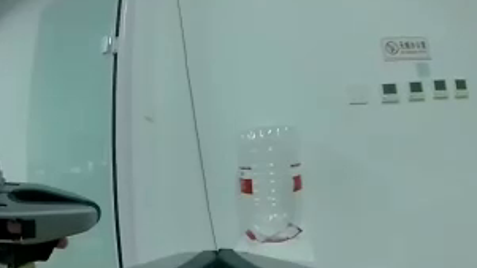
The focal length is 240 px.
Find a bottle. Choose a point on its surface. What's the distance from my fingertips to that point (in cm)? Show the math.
Where the fingertips would meet: pixel (202, 249), depth ≈ 10.7 cm
Bottle: pixel (271, 184), depth ≈ 84.5 cm
Forward = object depth − fingertip depth = 84.5 − 10.7 = 73.8 cm
Right of the fingertips ≈ 20.2 cm
Down from the fingertips ≈ 12.2 cm
Total distance = √(forward² + right² + down²) = √(73.8² + 20.2² + 12.2²) = 77.5 cm
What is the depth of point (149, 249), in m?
1.090
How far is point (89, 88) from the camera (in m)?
1.067
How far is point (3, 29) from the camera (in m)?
1.613
